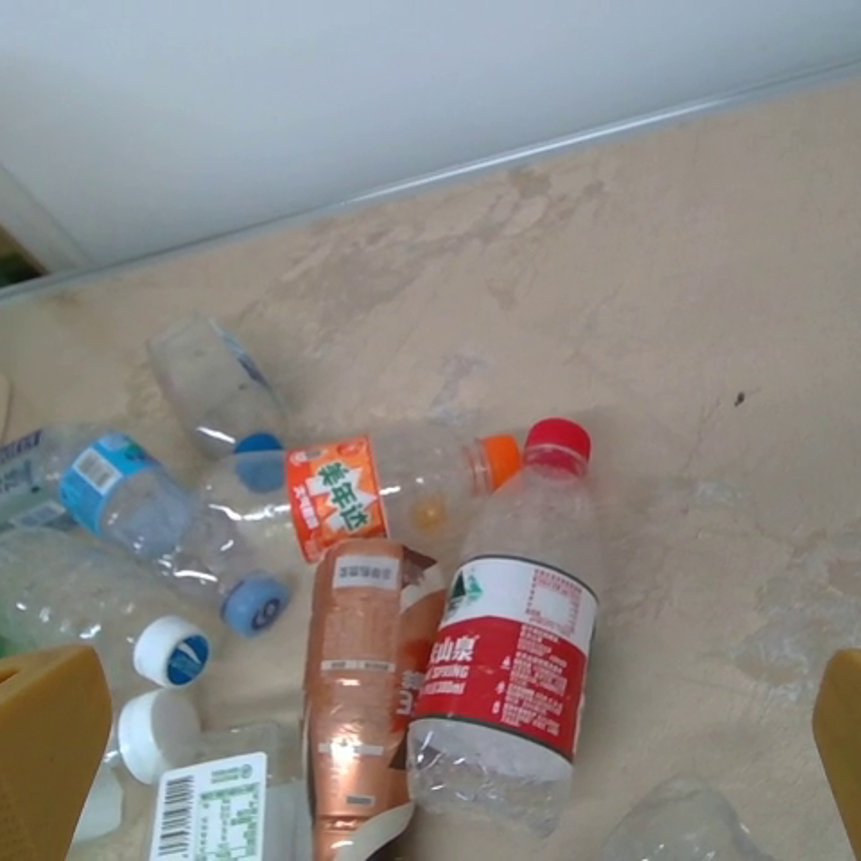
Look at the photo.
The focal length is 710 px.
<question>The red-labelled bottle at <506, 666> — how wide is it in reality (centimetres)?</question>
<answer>5.6</answer>
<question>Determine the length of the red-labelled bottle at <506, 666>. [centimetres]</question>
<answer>17.4</answer>
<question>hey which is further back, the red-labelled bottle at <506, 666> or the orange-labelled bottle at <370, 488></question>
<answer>orange-labelled bottle</answer>
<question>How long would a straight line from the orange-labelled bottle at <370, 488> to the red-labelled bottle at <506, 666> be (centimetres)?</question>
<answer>11.1</answer>
